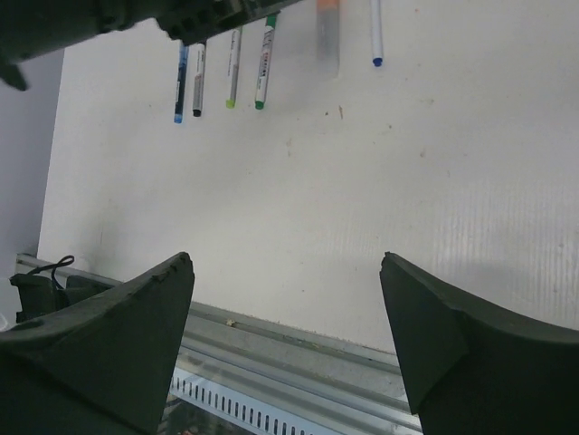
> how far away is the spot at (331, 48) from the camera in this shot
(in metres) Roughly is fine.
It's 0.38 m away.
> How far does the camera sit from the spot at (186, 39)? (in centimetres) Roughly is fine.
Looks like 24 cm.
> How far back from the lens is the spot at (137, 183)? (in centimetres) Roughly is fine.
53 cm or so.
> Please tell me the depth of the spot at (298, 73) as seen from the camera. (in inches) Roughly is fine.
Its depth is about 16 in.
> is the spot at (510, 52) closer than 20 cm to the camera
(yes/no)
no
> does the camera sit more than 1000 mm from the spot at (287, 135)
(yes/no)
no
